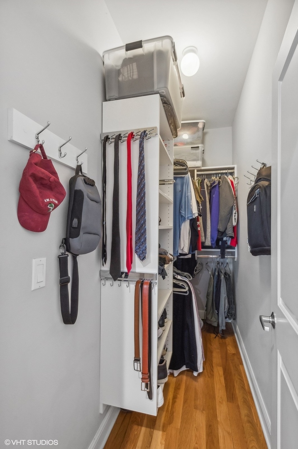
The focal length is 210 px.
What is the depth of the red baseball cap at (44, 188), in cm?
76.0
